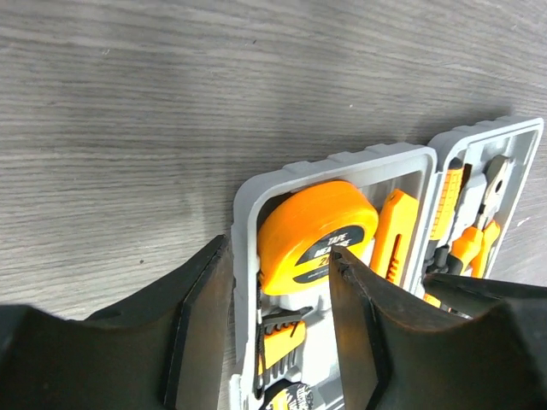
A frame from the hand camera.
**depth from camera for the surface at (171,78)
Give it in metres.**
0.131 m

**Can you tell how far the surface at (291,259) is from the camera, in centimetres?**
15.6 cm

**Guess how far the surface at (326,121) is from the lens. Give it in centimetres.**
17.8 cm

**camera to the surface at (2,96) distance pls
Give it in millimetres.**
109 mm

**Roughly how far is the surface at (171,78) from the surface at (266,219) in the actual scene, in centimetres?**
6.7 cm

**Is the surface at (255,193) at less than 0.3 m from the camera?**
yes

